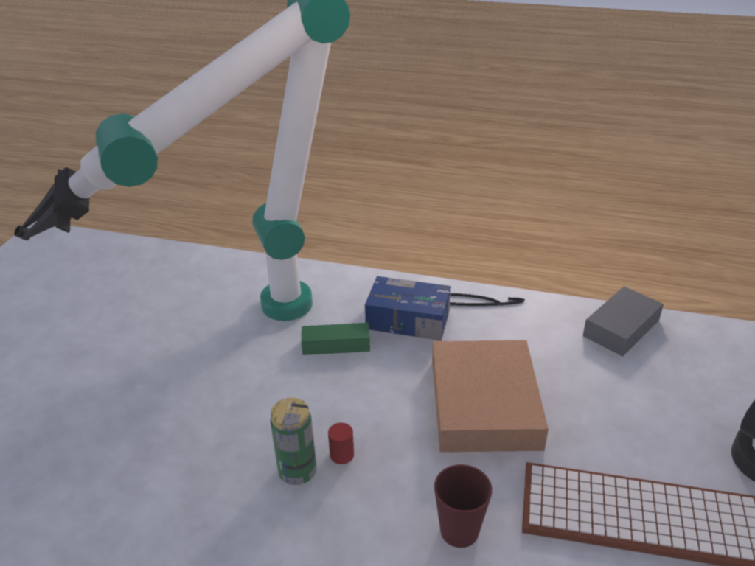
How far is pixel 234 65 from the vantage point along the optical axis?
116.6 cm

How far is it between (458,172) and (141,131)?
2319 millimetres

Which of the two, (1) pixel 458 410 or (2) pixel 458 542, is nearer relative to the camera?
(2) pixel 458 542

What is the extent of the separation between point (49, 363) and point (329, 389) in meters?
0.56

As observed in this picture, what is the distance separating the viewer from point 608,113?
12.387 feet

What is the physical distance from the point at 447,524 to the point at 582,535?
0.690 ft

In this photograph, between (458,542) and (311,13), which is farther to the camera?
(311,13)

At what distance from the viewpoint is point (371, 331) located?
4.928 ft

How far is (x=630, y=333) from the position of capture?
1.41 metres

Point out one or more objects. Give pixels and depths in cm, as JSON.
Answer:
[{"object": "box", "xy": [408, 307], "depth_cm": 145.7}]

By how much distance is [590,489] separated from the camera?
116.5 centimetres

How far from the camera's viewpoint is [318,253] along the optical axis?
9.247 feet

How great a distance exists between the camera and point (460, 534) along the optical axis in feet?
3.52

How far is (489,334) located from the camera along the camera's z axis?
148.6 cm

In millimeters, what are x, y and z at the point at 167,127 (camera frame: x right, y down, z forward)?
(-325, -242, 1138)

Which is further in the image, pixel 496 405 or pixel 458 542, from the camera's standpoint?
pixel 496 405

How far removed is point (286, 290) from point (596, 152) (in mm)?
2362

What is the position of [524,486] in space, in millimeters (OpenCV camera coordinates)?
(237, 329, 1183)
